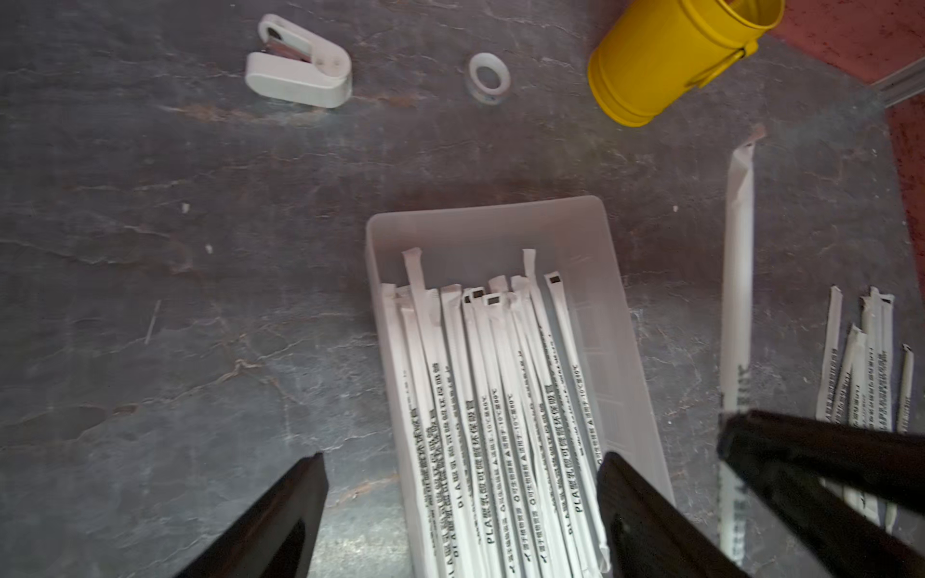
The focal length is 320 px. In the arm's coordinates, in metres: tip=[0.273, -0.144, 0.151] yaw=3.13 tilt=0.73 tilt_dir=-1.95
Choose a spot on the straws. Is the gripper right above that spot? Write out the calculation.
Straws: at (490, 400)
Going straight down, the gripper lands at: (399, 407)
Gap right in the picture ≈ 0.069 m
Gap up in the picture ≈ 0.001 m
Picture right, in the arm's axes = (cos(yaw), sin(yaw)) = (cos(3.13), sin(3.13)) = (-1.000, 0.012)
Picture up, in the arm's axes = (-sin(yaw), cos(yaw)) = (-0.012, -1.000)
Move = gap right × picture right + gap up × picture up = 0.069 × (-1.000, 0.012) + 0.001 × (-0.012, -1.000) = (-0.069, 0.000) m
Goal = tip + move = (0.273, -0.144) + (-0.069, 0.000) = (0.204, -0.144) m
Length of the move = √((-0.069)² + 0.000²) = 0.069 m
Lined up (within 0.02 m)? 0.069 ≥ 0.02, so no
